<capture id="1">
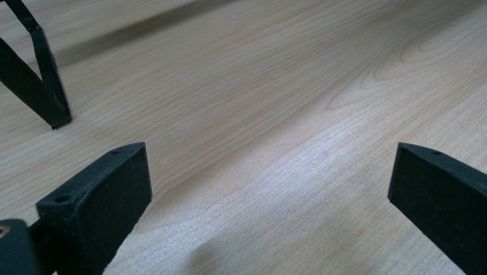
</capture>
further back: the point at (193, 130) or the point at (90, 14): the point at (90, 14)
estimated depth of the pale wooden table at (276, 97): 17.1 cm
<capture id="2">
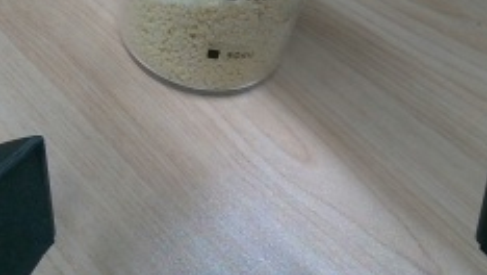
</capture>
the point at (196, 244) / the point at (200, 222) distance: 0.7 cm
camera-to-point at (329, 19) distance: 18.8 cm
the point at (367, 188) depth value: 14.1 cm
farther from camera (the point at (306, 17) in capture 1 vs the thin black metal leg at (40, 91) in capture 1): the point at (306, 17) in capture 1
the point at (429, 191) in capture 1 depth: 7.4 cm
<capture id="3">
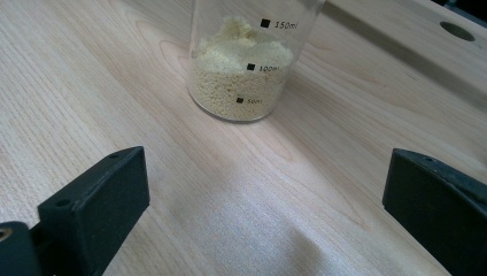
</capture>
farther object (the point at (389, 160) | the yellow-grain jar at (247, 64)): the point at (389, 160)
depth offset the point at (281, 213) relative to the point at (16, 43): -2.8 cm
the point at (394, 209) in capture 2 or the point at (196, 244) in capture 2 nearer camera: the point at (196, 244) in capture 2
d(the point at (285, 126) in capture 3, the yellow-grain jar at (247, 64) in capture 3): 5.4 cm
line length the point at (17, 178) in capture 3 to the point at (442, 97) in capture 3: 30.2 cm
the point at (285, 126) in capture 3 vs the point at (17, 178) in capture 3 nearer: the point at (17, 178) in capture 3
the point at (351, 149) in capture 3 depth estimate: 15.5 cm
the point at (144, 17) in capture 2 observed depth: 13.0 cm
